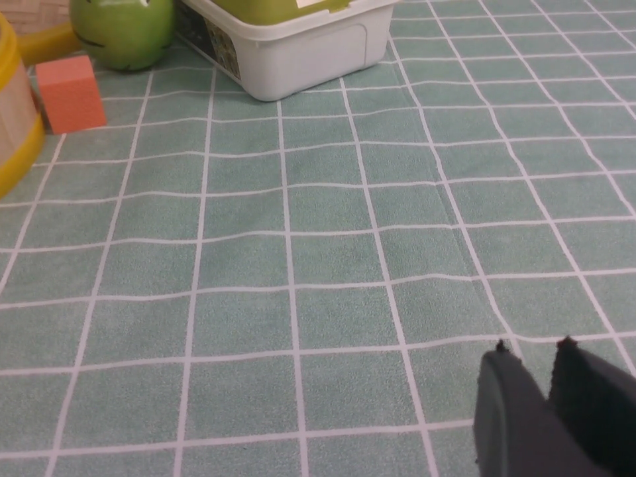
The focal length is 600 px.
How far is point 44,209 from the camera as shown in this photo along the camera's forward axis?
343mm

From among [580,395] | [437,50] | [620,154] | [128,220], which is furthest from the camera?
[437,50]

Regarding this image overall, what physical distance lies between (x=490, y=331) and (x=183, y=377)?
0.140m

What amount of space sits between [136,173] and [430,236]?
18.3 cm

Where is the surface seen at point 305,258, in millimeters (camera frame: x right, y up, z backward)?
(-6, -10, -314)

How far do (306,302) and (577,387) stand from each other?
0.654 ft

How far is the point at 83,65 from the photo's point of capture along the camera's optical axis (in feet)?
1.298

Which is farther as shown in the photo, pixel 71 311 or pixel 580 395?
pixel 71 311

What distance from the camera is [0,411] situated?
245 mm

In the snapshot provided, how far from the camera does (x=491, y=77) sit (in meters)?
0.467

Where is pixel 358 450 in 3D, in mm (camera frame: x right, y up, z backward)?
(16, -83, -234)

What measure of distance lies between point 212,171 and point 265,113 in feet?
0.246

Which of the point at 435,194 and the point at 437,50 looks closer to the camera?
the point at 435,194

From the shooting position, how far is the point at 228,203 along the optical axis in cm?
34.7

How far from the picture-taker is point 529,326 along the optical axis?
0.926 feet

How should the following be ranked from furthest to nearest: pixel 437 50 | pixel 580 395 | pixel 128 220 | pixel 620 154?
pixel 437 50
pixel 620 154
pixel 128 220
pixel 580 395

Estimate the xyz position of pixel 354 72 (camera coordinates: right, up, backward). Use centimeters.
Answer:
(2.8, 12.8, -46.9)

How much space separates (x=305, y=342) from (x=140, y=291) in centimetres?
8.8

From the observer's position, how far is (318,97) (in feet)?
1.446

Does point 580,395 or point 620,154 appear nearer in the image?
point 580,395

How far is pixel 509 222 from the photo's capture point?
338mm

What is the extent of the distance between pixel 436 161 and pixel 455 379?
0.539 feet

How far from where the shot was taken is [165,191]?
356 mm
